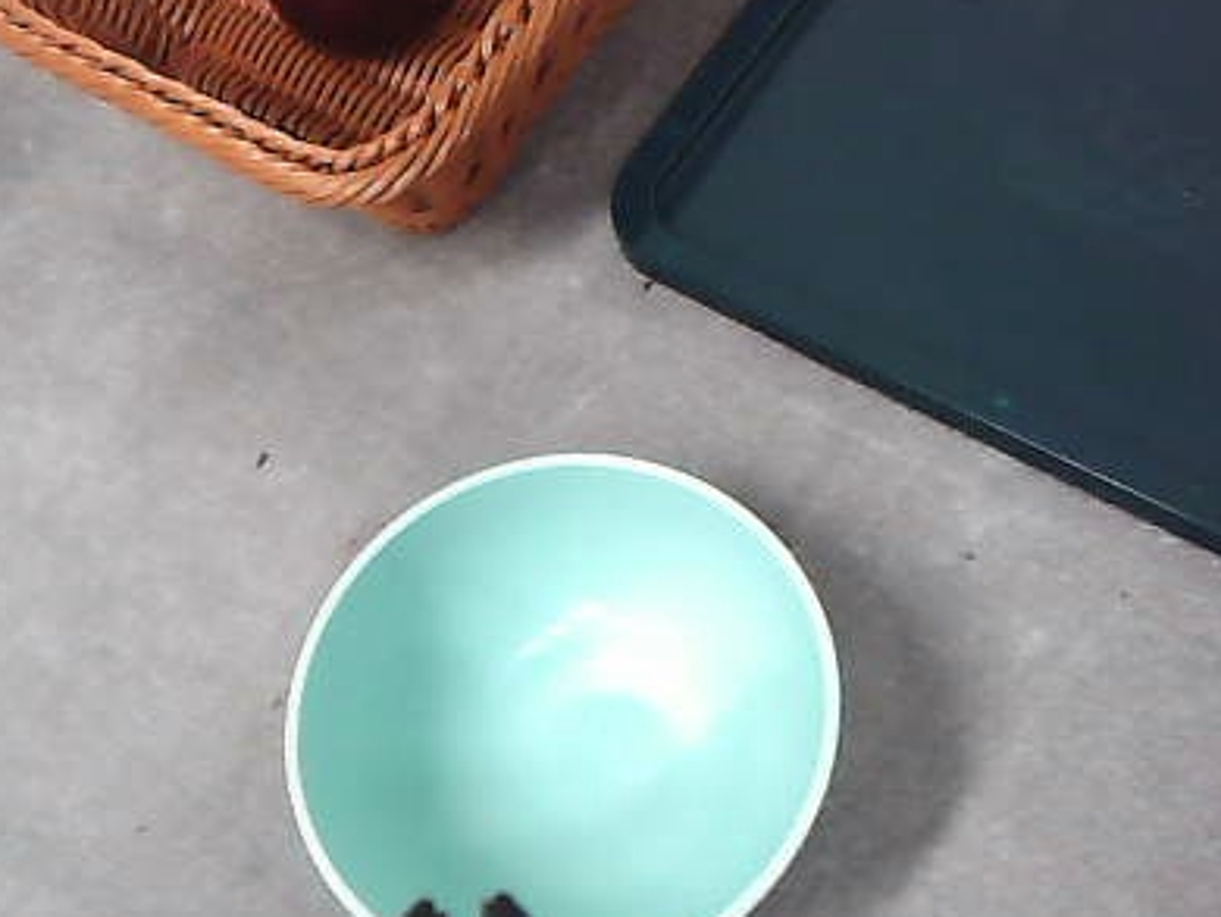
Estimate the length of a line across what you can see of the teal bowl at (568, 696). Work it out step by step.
True size ≈ 12.1 cm
Edges: (290, 706), (837, 730)
Size in pixels = √((837 − 290)² + (730 − 706)²) = 548 px
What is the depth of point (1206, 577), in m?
0.320
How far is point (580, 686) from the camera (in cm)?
35.4
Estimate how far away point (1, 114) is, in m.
0.505
